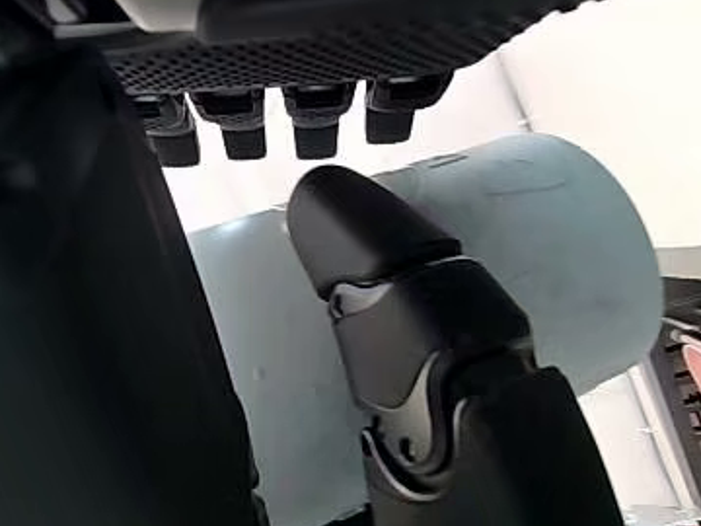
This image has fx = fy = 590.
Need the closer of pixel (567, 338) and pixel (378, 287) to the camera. Pixel (378, 287)
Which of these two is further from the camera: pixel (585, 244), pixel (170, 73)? Pixel (585, 244)
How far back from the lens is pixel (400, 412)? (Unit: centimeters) Approximately 9.1 centimetres
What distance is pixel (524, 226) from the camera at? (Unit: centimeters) Approximately 13.5 centimetres
